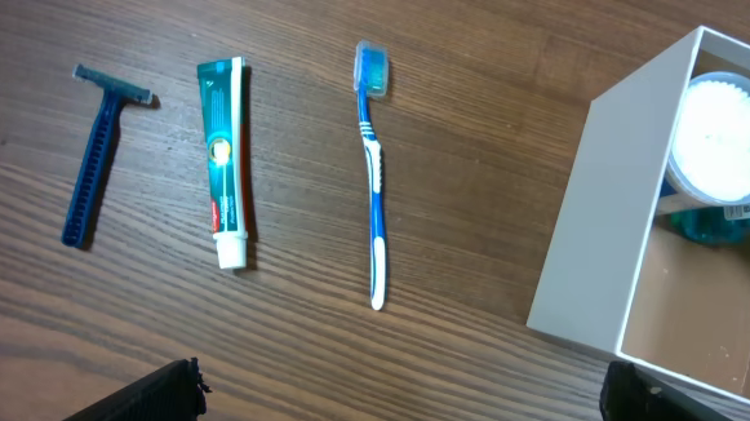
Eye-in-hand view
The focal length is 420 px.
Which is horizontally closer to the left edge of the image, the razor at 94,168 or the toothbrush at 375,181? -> The razor
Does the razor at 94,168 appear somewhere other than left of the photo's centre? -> No
